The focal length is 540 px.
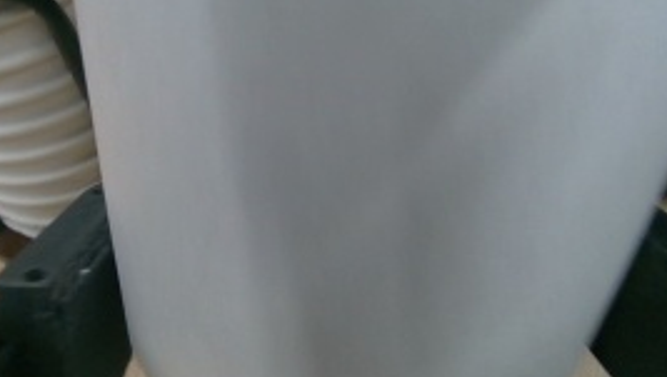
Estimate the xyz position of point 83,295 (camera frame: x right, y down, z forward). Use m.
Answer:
(-0.032, 0.014, 0.068)

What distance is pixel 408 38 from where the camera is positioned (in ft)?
0.136

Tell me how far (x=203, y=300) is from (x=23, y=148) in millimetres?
141

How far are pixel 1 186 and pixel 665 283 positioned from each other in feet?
0.631

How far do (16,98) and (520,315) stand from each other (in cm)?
15.1

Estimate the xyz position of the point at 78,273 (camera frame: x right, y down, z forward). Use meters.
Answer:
(-0.033, 0.011, 0.068)

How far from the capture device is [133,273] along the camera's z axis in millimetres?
65

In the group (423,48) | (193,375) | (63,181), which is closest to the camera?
(423,48)

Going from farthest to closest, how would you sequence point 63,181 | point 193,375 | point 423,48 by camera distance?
point 63,181
point 193,375
point 423,48

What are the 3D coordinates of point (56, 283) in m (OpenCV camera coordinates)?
(-0.034, 0.012, 0.065)

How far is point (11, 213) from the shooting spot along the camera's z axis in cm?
19.9

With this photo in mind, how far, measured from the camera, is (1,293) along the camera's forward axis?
0.209ft

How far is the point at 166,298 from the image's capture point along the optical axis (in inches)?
2.43

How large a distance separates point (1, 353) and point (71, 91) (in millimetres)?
117

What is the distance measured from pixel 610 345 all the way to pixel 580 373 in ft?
0.439

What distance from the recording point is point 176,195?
53 millimetres

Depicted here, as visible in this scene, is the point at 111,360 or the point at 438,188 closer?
the point at 438,188

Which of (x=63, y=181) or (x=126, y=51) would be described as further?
(x=63, y=181)

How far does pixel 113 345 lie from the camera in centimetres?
7.5

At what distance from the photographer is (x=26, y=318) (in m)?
0.064

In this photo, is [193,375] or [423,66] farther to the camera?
[193,375]

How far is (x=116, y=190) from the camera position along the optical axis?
0.060 m
